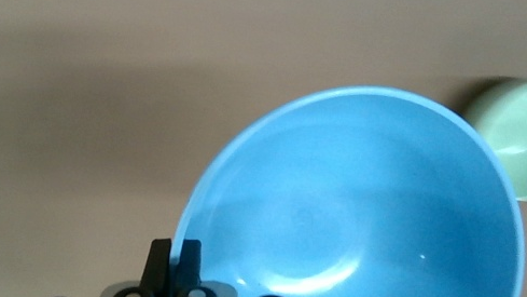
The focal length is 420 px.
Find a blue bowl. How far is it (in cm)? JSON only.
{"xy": [361, 205], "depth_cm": 18.3}
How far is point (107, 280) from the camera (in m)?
0.522
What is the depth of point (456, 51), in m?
0.443
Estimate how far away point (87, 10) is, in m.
0.411
